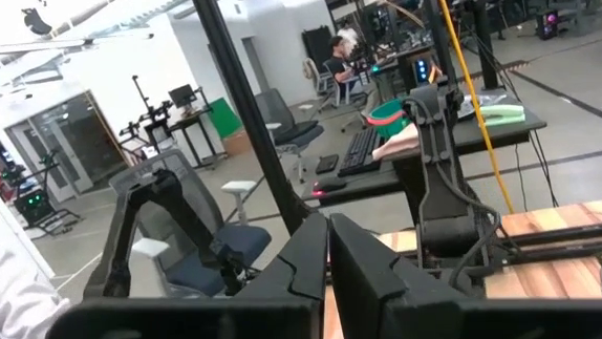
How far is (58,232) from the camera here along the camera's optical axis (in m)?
4.94

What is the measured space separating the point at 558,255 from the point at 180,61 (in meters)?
5.41

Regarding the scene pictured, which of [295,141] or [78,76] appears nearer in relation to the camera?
[295,141]

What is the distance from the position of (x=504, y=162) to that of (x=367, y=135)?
1.89 m

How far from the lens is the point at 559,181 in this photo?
2392mm

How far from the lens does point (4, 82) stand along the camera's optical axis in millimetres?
4430

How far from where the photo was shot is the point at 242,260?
3.046 ft

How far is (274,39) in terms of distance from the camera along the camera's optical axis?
517.4cm

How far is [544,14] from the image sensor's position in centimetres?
540.6

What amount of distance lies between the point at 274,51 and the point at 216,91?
1.11 metres

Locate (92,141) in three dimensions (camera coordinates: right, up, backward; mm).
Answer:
(-3063, 417, -4893)

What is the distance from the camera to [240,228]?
6.776 ft

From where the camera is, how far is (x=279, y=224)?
324.3 cm

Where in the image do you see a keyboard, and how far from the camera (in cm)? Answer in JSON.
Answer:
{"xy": [362, 151], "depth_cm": 137.4}

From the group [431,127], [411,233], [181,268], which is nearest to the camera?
[431,127]

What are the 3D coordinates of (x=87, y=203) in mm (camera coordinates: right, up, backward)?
(-3194, -502, -4975)

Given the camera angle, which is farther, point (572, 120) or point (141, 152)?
point (141, 152)

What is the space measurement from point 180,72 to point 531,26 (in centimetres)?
585.7
